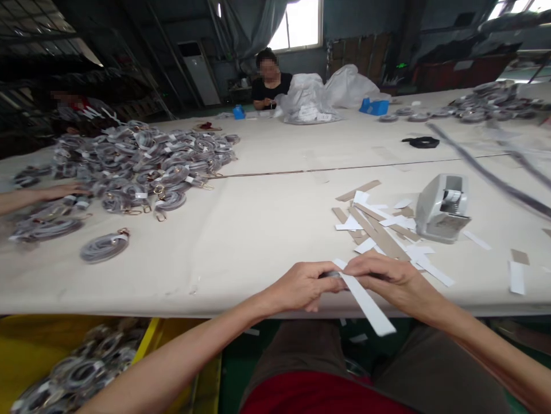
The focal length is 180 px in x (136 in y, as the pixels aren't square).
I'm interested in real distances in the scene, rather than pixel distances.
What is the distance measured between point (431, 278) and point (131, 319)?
1148 mm

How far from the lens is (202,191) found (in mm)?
688

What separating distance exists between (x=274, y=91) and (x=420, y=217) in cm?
204.8

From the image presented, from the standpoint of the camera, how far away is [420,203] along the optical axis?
476 mm

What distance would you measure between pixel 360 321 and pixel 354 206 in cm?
85.6

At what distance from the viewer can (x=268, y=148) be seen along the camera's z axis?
0.923 metres

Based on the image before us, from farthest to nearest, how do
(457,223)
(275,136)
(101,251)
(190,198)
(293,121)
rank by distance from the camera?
(293,121) → (275,136) → (190,198) → (101,251) → (457,223)

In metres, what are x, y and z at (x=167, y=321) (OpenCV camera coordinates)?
(-0.318, 0.448, 0.574)

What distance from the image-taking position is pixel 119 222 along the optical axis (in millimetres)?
617

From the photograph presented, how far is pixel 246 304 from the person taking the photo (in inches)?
9.96

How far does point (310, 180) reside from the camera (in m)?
0.651

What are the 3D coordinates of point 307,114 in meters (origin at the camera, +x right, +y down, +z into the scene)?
(0.196, -0.760, 1.109)

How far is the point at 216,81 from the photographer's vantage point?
526.0 cm

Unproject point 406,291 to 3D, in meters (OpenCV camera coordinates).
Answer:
(0.158, 0.134, 0.219)

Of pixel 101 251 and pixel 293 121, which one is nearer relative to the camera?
pixel 101 251

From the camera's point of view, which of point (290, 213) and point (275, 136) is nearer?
point (290, 213)

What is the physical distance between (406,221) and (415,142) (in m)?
0.576

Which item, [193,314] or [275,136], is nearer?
[193,314]

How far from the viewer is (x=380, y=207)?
0.502 m

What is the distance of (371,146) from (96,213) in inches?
44.13

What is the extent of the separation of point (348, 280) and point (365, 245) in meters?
0.195

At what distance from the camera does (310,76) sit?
41.98 inches

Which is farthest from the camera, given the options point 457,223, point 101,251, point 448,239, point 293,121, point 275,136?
point 293,121
